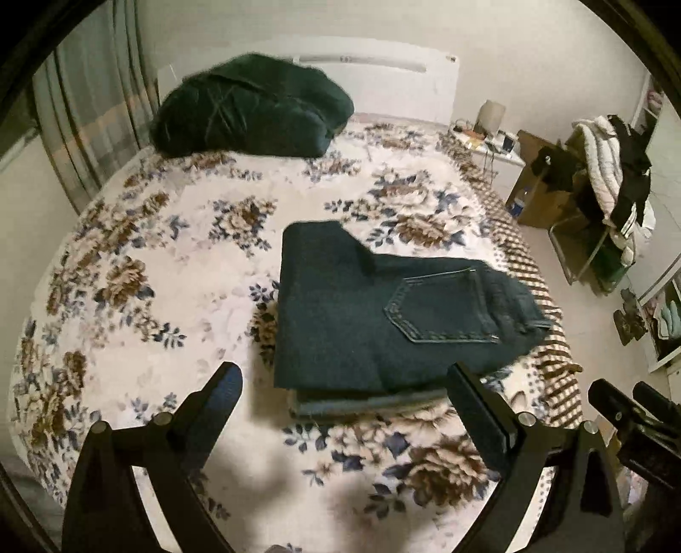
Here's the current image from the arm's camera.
[INFO] camera range to point (x=264, y=341): 465 mm
[INFO] depth at point (x=326, y=511): 286 mm
[INFO] point (x=161, y=402) observed depth: 376 mm
[INFO] point (x=383, y=106) depth value: 1191 mm
[INFO] more distant of point (x=420, y=498) / point (x=160, y=202): point (x=160, y=202)
